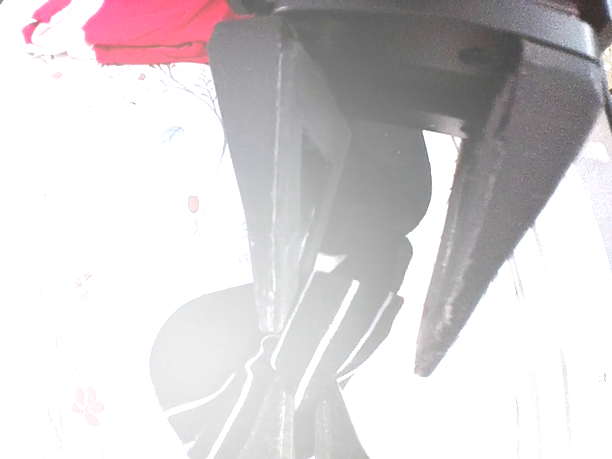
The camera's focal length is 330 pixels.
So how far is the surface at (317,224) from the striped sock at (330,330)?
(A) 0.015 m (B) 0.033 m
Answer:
(B)
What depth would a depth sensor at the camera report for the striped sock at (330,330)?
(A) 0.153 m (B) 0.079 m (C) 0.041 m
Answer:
(B)
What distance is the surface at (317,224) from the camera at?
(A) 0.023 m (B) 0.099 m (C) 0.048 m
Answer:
(B)
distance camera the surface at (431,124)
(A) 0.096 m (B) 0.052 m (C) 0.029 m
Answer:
(A)
